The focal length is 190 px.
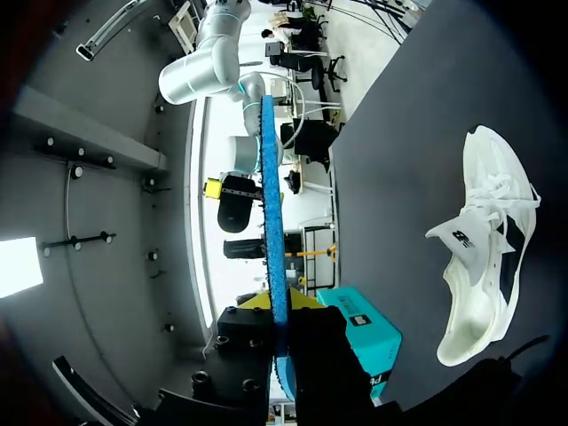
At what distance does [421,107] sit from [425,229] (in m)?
0.249

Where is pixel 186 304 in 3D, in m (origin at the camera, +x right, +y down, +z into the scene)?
(-1.771, 1.617, 2.891)

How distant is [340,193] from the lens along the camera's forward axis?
867mm

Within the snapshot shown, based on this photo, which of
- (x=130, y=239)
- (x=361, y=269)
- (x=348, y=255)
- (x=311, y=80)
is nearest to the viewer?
(x=361, y=269)

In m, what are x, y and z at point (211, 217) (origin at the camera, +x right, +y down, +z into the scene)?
(-1.301, 0.002, 3.297)

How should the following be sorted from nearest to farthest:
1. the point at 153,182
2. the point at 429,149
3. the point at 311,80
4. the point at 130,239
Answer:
the point at 429,149, the point at 130,239, the point at 311,80, the point at 153,182

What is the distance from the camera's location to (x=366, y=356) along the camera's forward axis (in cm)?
32.5

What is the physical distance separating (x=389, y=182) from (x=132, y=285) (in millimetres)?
3198

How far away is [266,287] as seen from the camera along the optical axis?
3280mm

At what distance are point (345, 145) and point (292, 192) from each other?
2499 millimetres

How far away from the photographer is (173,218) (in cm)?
285.7

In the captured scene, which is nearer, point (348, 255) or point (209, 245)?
point (348, 255)

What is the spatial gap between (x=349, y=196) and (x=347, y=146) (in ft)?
0.688

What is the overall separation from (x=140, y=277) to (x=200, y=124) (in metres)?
2.855

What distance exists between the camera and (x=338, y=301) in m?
0.596

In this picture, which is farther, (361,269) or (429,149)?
(361,269)

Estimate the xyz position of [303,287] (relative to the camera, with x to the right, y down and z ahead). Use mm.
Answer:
(339, 1093, 2767)

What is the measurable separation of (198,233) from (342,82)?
3413mm

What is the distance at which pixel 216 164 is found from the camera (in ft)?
10.750

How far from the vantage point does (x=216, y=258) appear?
3304mm

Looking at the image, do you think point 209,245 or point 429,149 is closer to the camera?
point 429,149

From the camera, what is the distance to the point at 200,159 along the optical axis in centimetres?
309.7

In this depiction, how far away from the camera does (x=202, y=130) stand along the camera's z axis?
10.311ft
